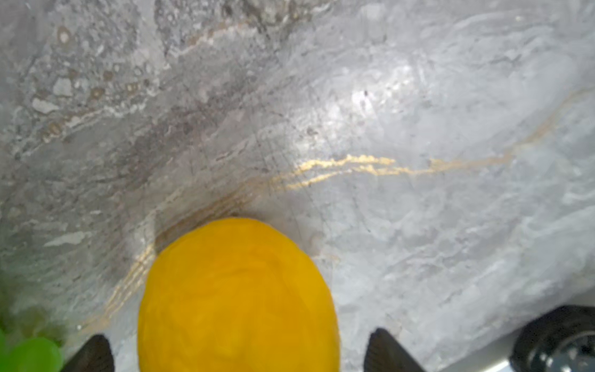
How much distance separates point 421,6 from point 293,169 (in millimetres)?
55

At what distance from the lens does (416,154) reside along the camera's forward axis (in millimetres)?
120

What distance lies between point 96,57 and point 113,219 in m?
0.04

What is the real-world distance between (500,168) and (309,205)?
2.55 inches

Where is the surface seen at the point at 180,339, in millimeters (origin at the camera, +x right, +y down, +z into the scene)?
(-25, 30, 76)

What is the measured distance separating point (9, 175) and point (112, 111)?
33 mm

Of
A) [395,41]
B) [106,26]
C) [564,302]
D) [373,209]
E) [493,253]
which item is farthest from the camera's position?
[564,302]

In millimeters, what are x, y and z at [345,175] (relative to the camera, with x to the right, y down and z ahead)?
(14, -4, 116)

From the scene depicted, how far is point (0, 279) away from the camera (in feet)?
0.32

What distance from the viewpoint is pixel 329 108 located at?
0.11 m

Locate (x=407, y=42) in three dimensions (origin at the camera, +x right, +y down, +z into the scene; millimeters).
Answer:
(30, -38, 104)

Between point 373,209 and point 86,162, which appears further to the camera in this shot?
point 373,209

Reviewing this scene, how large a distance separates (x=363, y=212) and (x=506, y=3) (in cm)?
6.9

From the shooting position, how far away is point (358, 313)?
0.14 m

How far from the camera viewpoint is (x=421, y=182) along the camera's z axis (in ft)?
0.41

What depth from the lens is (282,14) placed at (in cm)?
9.1

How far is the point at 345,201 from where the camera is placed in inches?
4.73

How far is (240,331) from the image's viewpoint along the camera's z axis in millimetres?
75

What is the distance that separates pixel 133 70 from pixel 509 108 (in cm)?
11.3

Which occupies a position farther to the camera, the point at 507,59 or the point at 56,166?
the point at 507,59

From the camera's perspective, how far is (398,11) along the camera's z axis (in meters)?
0.10

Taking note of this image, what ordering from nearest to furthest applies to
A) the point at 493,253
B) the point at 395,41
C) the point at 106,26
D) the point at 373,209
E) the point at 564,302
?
1. the point at 106,26
2. the point at 395,41
3. the point at 373,209
4. the point at 493,253
5. the point at 564,302

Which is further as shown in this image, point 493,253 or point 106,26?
point 493,253
